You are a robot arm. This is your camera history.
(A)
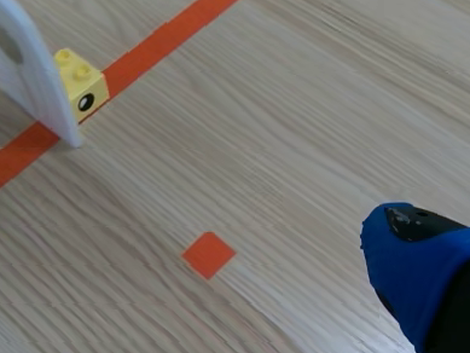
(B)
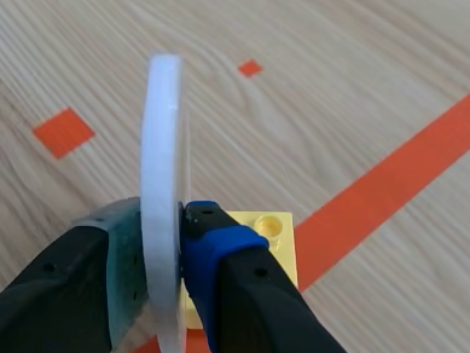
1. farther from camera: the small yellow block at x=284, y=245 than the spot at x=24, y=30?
no
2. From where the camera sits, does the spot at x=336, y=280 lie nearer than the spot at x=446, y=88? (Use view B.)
yes
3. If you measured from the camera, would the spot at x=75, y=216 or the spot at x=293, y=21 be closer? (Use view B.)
the spot at x=75, y=216
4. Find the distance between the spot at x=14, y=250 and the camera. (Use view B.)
about 6.5 inches
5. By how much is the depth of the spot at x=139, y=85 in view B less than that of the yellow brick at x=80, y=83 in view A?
1.4 inches
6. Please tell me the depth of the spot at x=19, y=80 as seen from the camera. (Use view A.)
about 9.7 inches
